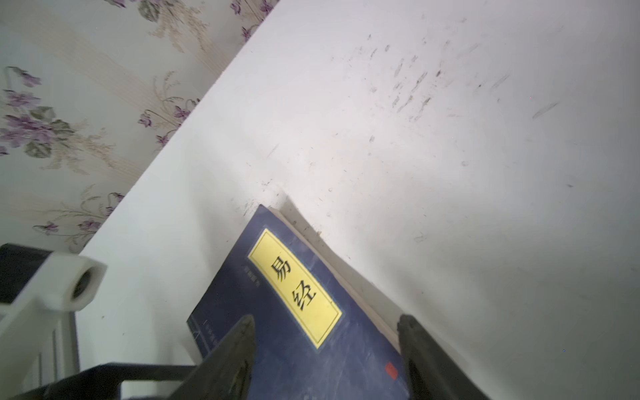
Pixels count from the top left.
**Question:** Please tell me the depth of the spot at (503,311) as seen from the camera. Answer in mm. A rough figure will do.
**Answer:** 133 mm

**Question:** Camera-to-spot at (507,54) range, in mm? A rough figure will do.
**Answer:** 180 mm

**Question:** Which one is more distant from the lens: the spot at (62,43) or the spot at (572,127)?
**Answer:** The spot at (62,43)

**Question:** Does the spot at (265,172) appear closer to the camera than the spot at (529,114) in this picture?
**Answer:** Nope

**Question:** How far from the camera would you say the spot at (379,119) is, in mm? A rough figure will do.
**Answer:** 208 mm

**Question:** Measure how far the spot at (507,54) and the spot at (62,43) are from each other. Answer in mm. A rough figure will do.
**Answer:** 483 mm

